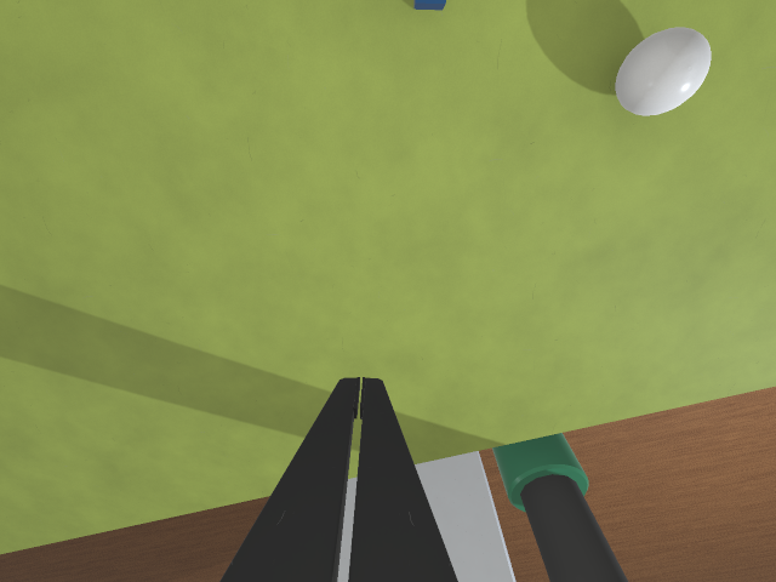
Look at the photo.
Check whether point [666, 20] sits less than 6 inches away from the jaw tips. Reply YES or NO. NO
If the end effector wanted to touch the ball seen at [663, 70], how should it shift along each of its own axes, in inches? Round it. 6 right / 4 up / 5 forward
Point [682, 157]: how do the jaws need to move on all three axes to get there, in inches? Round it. 9 right / 2 up / 6 forward
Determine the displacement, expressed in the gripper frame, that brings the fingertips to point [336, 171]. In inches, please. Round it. 1 left / 2 up / 6 forward
